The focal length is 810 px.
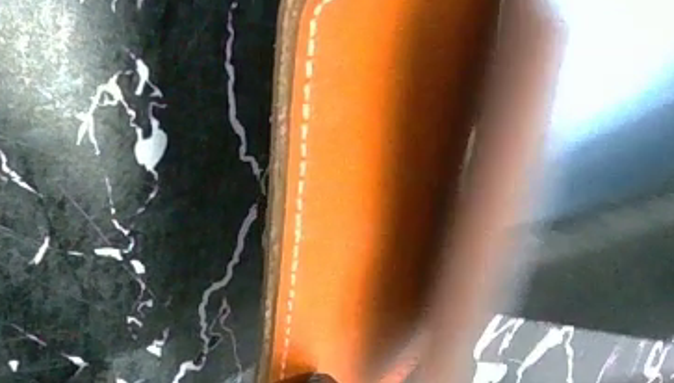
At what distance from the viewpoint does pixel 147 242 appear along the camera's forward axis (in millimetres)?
135

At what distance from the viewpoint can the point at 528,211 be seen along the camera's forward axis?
0.159 metres

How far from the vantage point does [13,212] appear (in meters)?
0.115

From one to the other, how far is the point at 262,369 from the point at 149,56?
0.181 ft

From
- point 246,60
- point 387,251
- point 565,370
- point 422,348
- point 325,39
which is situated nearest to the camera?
point 325,39

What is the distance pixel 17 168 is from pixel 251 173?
45 millimetres

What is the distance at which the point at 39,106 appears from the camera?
0.111 meters

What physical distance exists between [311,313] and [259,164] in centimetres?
2.9

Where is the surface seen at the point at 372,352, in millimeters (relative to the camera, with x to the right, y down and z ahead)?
(7, 33, 166)

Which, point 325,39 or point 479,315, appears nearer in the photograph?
point 325,39

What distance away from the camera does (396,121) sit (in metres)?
0.137

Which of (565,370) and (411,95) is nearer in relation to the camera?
(411,95)

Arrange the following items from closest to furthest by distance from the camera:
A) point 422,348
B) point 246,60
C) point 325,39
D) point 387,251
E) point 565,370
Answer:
point 325,39
point 246,60
point 387,251
point 422,348
point 565,370

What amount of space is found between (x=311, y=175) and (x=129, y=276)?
39 mm

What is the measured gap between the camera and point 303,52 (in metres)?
0.108

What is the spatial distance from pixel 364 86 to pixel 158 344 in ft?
0.208

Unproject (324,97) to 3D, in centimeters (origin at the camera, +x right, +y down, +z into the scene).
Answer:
(-0.2, -1.3, 11.5)

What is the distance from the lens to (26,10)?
0.104m

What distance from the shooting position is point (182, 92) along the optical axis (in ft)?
0.416

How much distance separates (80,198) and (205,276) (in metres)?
0.034

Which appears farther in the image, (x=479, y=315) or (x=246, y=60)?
(x=479, y=315)

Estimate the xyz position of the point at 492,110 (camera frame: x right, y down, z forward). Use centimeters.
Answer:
(2.9, -1.5, 16.2)

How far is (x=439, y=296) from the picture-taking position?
0.176 metres
